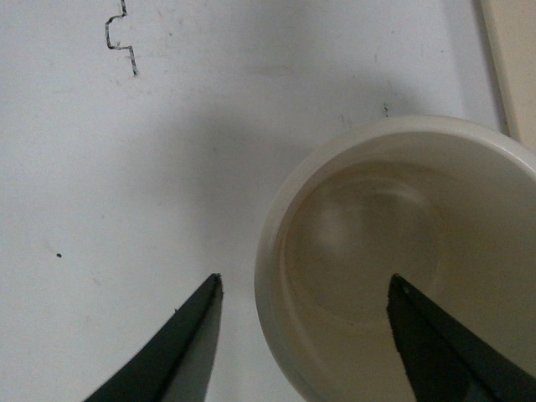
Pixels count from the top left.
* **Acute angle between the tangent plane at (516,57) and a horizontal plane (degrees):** 6°
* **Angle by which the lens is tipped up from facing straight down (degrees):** 5°
